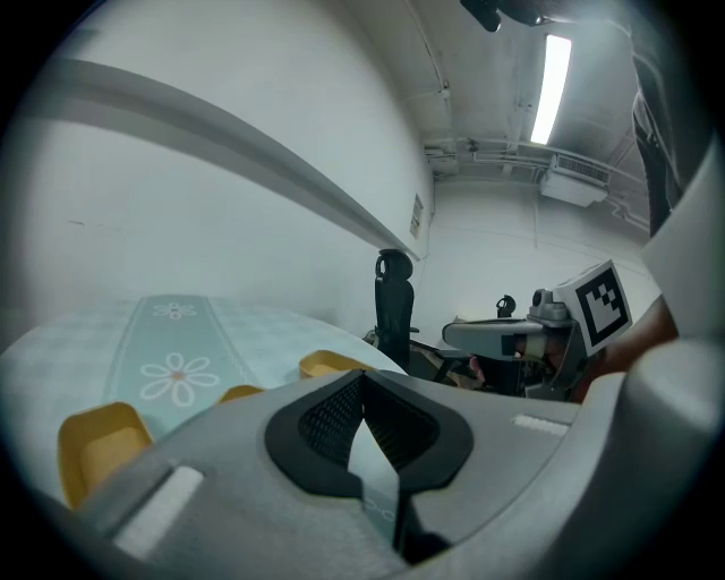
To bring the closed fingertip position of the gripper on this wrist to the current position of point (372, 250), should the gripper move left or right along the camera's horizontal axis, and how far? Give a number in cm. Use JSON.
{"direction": "right", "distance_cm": 8.7}

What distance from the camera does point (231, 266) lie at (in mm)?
699

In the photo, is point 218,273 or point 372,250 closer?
point 218,273

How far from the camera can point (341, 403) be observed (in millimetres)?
81

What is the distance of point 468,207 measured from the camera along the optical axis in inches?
98.84

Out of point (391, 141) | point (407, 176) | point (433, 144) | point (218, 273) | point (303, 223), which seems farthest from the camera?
point (433, 144)

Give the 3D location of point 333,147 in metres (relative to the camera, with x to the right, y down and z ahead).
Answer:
(-0.173, -0.823, 0.837)

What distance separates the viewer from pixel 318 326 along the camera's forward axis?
68.1cm

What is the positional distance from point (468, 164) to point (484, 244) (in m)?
1.39

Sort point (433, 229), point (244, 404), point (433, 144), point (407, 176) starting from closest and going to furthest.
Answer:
point (244, 404) → point (407, 176) → point (433, 144) → point (433, 229)

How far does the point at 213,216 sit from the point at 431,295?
9.242 ft

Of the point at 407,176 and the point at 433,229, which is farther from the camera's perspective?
the point at 433,229

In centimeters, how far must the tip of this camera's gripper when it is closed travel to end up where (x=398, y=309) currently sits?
78.5

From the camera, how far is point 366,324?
198.1cm

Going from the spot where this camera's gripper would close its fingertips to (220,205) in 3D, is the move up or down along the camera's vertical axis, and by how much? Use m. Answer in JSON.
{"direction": "up", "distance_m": 0.415}

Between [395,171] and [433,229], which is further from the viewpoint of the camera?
[433,229]

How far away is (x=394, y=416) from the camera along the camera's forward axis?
0.07 meters

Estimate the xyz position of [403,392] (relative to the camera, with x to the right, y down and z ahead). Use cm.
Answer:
(2.1, 5.3, 7.7)

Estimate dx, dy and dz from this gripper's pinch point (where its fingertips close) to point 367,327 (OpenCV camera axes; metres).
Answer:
(0.048, 0.444, 1.921)

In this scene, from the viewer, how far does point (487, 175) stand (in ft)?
7.38

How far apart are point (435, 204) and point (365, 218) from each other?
210.2 cm

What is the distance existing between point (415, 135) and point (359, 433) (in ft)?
9.26

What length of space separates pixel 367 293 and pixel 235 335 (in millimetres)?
1499

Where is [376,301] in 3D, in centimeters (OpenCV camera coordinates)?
(9.7, 10.6, 120.3)

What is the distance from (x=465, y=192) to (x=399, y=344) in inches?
120.86

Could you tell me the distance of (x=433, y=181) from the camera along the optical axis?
272.9cm

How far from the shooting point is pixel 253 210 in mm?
720
